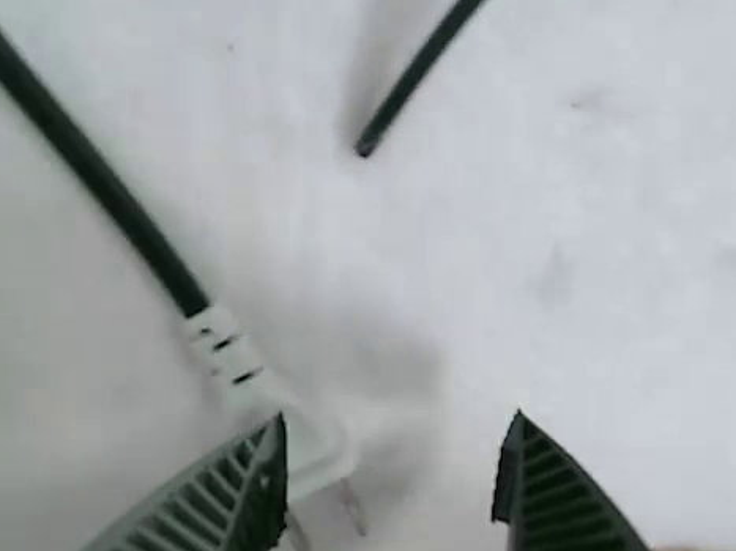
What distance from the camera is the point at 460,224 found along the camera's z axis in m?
0.133

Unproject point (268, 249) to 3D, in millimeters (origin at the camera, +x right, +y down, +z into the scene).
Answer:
(-18, -5, 130)

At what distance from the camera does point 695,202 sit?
0.137 meters

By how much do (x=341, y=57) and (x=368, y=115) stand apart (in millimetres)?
11

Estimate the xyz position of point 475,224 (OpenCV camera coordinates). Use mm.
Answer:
(19, -9, 133)

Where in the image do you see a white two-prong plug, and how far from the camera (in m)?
(309, 446), 0.150 m

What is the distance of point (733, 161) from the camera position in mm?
135

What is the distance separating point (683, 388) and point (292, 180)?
0.094 metres

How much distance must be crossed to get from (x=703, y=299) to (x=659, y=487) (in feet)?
0.159

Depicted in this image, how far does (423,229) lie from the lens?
13.2 cm

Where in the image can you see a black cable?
[62,125]

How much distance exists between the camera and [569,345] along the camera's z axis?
5.81 inches

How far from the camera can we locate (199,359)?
0.139m

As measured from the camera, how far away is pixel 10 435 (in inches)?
5.57

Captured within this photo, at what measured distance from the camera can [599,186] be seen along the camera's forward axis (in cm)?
13.3

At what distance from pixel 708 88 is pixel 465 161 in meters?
0.042
